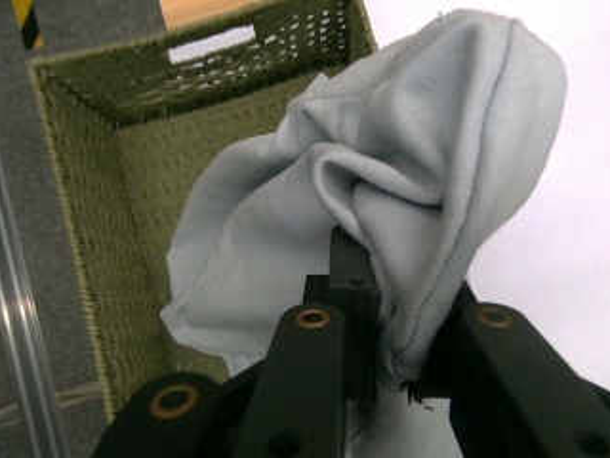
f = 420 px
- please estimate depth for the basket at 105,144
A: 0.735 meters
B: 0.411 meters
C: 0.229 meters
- B
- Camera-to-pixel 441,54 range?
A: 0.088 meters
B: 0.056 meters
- A
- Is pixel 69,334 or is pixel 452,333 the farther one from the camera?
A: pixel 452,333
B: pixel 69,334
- B
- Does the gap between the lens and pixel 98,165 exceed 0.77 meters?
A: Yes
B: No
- B
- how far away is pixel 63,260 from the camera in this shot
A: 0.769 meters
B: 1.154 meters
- B
